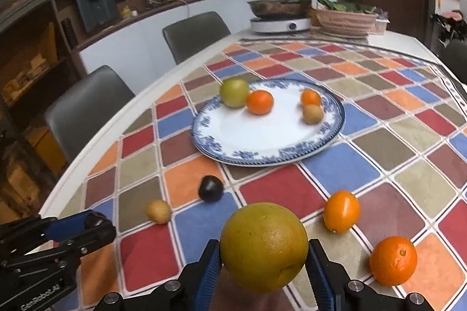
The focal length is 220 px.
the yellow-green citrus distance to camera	9.6 cm
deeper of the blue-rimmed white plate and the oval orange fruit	the blue-rimmed white plate
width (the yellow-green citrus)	4.5 cm
